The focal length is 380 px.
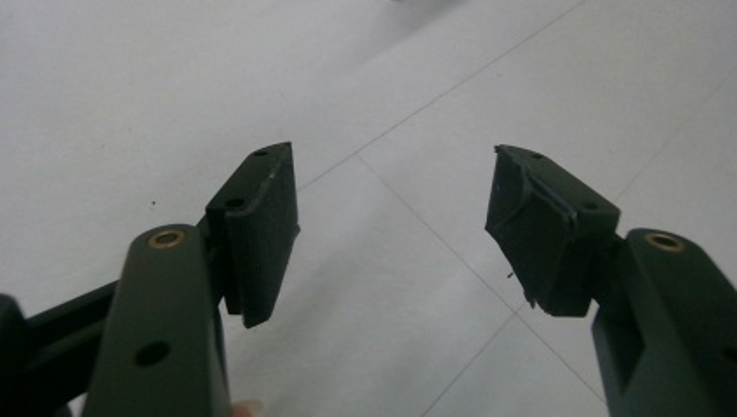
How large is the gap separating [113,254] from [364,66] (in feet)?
0.462

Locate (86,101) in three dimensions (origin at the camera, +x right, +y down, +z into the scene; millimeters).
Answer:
(-128, -48, 169)

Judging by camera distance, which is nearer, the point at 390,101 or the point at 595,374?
the point at 595,374

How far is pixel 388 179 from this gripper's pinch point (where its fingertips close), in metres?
0.056

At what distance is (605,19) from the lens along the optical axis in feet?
0.763

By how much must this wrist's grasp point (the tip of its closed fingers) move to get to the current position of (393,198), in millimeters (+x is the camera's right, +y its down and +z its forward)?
(6, 1, 51)

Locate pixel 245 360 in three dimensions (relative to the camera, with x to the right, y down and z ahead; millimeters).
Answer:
(-41, 51, 125)

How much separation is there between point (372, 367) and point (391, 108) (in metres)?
0.117

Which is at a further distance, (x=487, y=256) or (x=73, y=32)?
(x=73, y=32)

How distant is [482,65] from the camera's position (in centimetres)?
20.3

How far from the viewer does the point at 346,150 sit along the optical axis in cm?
17.0

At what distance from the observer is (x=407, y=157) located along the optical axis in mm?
170

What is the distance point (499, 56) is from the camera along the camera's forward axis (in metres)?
0.207

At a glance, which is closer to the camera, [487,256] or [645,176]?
[487,256]

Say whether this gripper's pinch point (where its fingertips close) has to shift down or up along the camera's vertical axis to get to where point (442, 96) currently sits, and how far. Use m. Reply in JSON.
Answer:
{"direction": "up", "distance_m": 0.052}

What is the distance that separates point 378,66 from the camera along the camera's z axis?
196 millimetres

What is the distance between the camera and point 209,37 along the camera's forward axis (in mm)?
195

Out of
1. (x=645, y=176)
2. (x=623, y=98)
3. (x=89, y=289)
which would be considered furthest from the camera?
(x=623, y=98)

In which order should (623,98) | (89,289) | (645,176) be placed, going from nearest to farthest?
(89,289), (645,176), (623,98)

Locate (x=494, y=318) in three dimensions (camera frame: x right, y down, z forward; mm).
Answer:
(46, 41, 139)

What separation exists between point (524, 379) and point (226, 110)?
165 millimetres

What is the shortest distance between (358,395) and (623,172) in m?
0.155

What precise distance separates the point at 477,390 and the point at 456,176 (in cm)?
8.6

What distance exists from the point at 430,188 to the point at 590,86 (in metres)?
0.116

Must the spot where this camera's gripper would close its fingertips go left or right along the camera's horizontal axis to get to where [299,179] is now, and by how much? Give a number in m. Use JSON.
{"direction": "left", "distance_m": 0.034}

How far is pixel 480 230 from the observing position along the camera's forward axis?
0.512 feet

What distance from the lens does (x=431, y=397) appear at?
12.5 centimetres
